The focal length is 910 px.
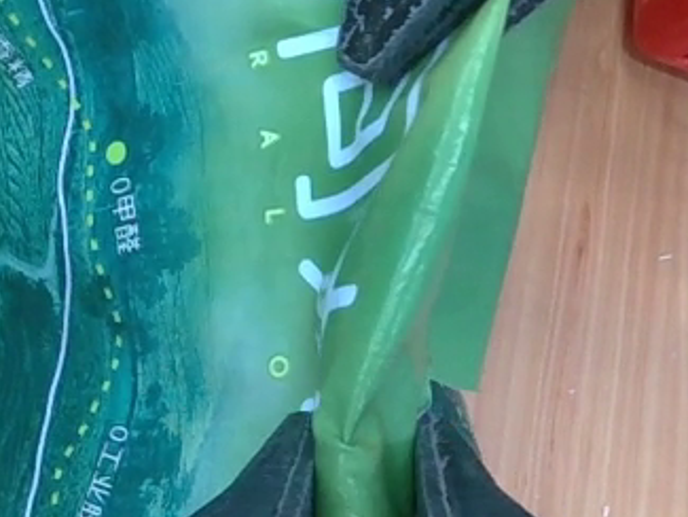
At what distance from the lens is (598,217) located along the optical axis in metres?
0.39

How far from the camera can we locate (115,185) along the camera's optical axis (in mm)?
172

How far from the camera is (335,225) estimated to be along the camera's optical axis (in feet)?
0.49

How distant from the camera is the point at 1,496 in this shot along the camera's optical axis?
7.21 inches

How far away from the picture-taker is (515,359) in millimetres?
360

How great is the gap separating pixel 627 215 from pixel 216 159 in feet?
0.92

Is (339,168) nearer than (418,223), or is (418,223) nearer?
(418,223)

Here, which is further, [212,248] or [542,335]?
[542,335]

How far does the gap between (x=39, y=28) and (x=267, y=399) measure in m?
0.09

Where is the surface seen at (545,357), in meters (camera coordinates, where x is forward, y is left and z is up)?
(0.366, -0.082, -0.040)

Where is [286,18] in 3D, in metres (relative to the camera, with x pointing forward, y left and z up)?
(0.154, 0.009, 0.039)

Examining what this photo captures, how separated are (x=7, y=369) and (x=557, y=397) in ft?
0.78

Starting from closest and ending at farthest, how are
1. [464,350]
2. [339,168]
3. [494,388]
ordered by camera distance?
[339,168] < [464,350] < [494,388]

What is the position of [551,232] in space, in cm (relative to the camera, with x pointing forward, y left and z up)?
(37.9, -8.7, 1.0)

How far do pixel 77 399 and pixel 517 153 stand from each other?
0.328 ft

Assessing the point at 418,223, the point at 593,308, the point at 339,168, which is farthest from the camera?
the point at 593,308

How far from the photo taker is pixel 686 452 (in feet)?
1.28

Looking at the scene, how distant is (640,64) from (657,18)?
0.096 ft

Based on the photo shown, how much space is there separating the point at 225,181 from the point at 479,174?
0.05 meters

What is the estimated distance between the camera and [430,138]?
0.13 meters

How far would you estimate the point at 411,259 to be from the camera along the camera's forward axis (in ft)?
0.40

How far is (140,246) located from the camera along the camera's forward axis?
167 millimetres

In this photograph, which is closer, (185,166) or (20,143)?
(185,166)
